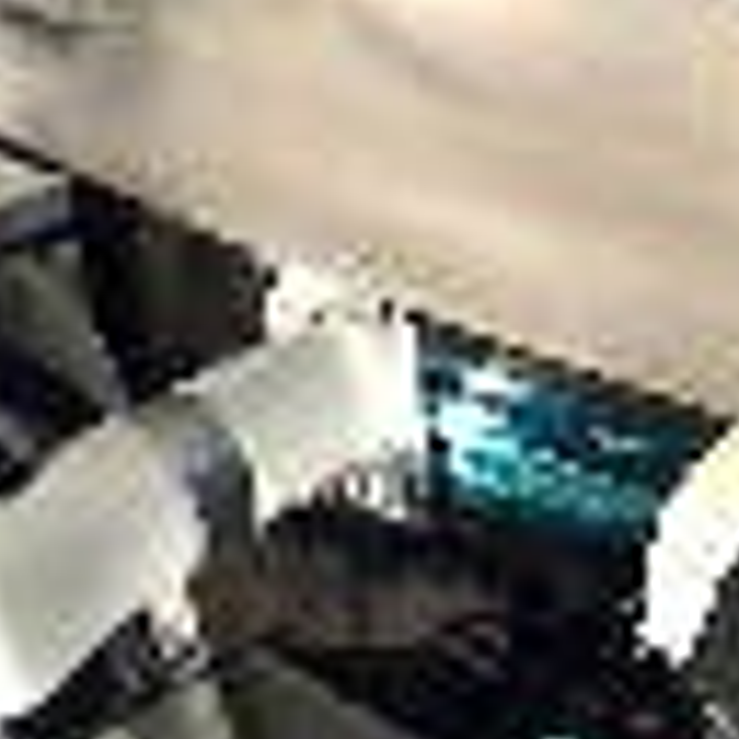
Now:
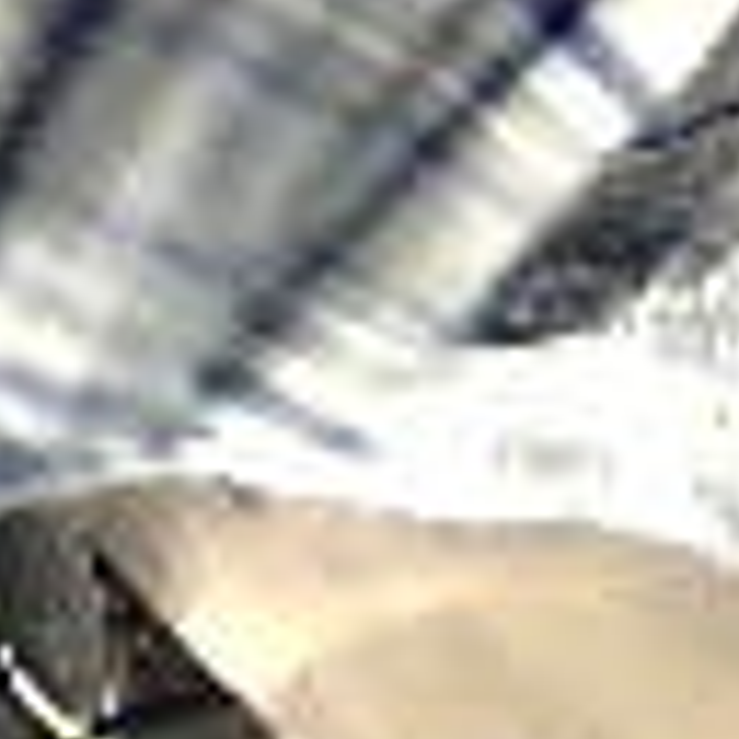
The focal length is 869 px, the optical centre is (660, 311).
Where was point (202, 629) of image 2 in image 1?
[159, 177]
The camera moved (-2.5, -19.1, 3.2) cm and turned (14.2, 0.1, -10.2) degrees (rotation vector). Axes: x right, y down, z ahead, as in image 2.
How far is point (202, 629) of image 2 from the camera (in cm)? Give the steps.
Same point in image 1: (159, 177)
Lens distortion: too large to triangulate
Depth: about 43.5 cm
